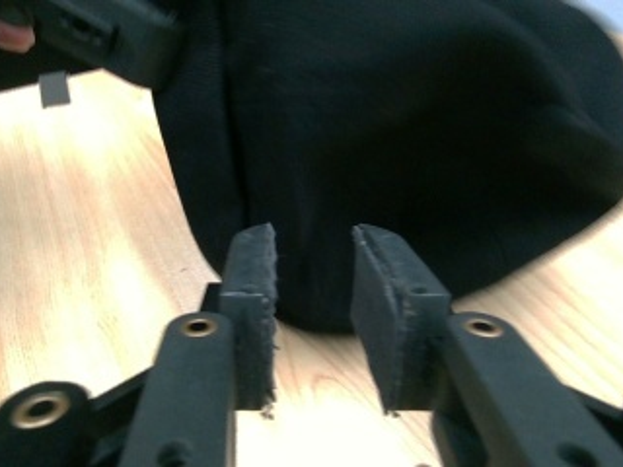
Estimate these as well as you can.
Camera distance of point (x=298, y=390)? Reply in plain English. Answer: Roughly 0.178 m from the viewpoint.
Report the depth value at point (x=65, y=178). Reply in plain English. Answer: 0.249 m.
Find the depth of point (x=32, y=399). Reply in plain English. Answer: I'd estimate 0.057 m.
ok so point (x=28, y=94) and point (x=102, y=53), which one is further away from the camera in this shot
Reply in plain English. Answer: Point (x=28, y=94) sits farther back.
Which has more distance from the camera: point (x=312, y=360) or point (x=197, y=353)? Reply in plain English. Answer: Point (x=312, y=360) is further away.
